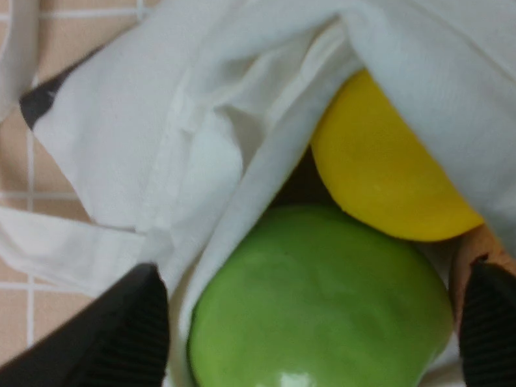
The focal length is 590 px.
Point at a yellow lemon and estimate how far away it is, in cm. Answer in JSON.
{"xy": [390, 187], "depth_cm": 16.2}
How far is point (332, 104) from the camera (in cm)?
17.0
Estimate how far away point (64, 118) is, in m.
0.233
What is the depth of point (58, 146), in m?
0.235
